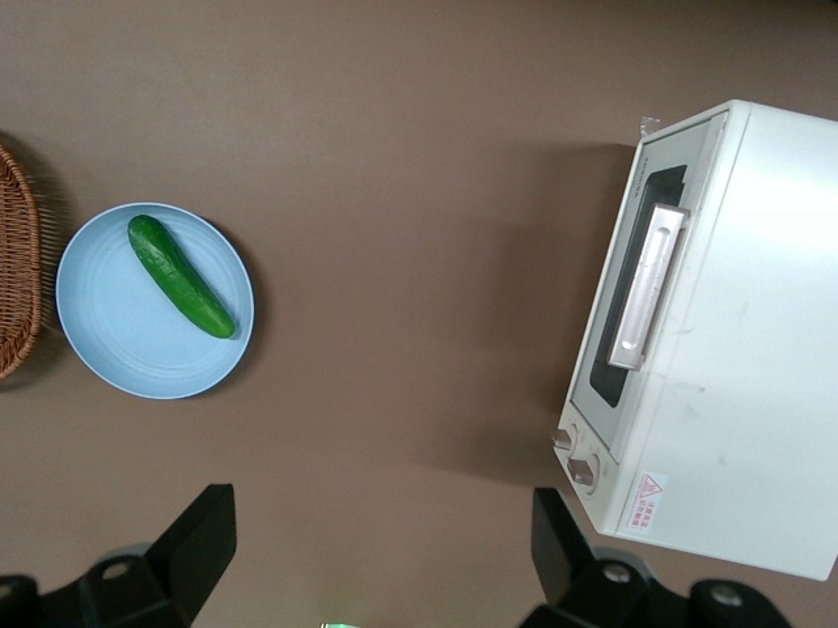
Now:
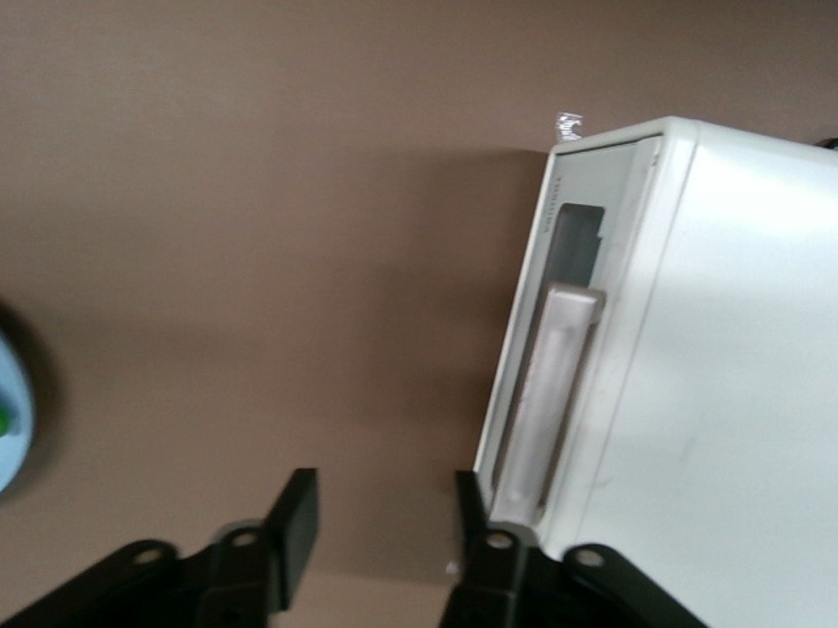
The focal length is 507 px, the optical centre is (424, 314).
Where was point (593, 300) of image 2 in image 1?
[682, 214]
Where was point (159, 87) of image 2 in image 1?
[366, 94]
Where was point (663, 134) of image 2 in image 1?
[729, 110]
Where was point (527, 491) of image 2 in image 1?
[635, 341]
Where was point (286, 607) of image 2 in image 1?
on the gripper
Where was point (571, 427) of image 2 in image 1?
[667, 294]
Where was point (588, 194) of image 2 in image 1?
[672, 161]
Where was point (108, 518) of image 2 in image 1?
[289, 412]
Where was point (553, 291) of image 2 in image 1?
[656, 208]
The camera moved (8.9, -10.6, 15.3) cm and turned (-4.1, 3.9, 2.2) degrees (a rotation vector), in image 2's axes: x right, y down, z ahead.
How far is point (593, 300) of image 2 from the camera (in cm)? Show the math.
In image 1: (682, 214)
Lens distortion: small
Corrected for the turn = (682, 214) rotated by (4.1, -3.9, -2.2) degrees = (639, 170)
Parallax in y = 170 − 300 = -130 px
Pixels from centre = 170 − 314 = -144 px
Depth = (focal length × move down − pixels from centre × move ahead) / parallax = (507 × (-10.6) − (-144) × 15.3) / (-130) = (-5374.2 − (-2203.2)) / (-130) = -3171 / (-130) = 24.4 cm
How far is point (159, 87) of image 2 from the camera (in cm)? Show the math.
In image 1: (366, 94)
Lens distortion: small
Corrected for the turn = (366, 94) rotated by (4.1, -3.9, -2.2) degrees = (318, 50)
Parallax in x = 318 − 159 = 159 px
Pixels from centre = 318 − 424 = -106 px
Depth = (focal length × move right − pixels from centre × move ahead) / parallax = (507 × 8.9 − (-106) × 15.3) / 159 = (4512.3 − (-1621.8)) / 159 = 6134.1 / 159 = 38.6 cm
